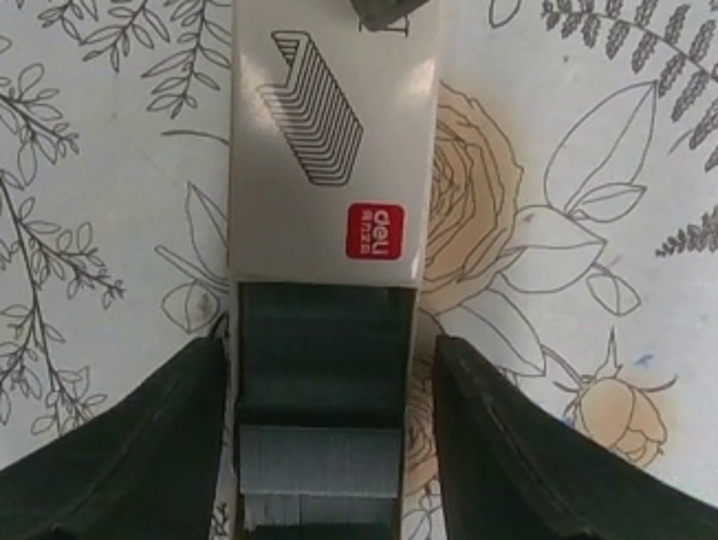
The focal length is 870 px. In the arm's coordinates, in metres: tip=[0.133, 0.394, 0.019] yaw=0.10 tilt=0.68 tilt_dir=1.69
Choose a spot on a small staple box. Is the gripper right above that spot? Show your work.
Small staple box: pixel (331, 93)
Where the gripper would land: (327, 356)
Error right in the picture ≈ 0.002 m
Error up in the picture ≈ 0.045 m
Picture right, in the arm's axes = (cos(yaw), sin(yaw)) = (cos(0.10), sin(0.10)) = (0.995, 0.100)
Picture up, in the arm's axes = (-sin(yaw), cos(yaw)) = (-0.100, 0.995)
Move = error right × picture right + error up × picture up = 0.002 × (0.995, 0.100) + 0.045 × (-0.100, 0.995) = (-0.003, 0.045) m
Goal = tip + move = (0.133, 0.394) + (-0.003, 0.045) = (0.130, 0.439) m
Length of the move = √((-0.003)² + 0.045²) = 0.045 m
Lined up (within 0.02 m)? 0.045 ≥ 0.02, so no
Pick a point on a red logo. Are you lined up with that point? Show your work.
Red logo: pixel (375, 223)
Where the gripper would land: (327, 356)
Error right in the picture ≈ 0.009 m
Error up in the picture ≈ 0.025 m
Picture right, in the arm's axes = (cos(yaw), sin(yaw)) = (cos(0.10), sin(0.10)) = (0.995, 0.100)
Picture up, in the arm's axes = (-sin(yaw), cos(yaw)) = (-0.100, 0.995)
Move = error right × picture right + error up × picture up = 0.009 × (0.995, 0.100) + 0.025 × (-0.100, 0.995) = (0.006, 0.026) m
Goal = tip + move = (0.133, 0.394) + (0.006, 0.026) = (0.139, 0.420) m
Length of the move = √(0.006² + 0.026²) = 0.027 m
Lined up (within 0.02 m)? 0.027 ≥ 0.02, so no
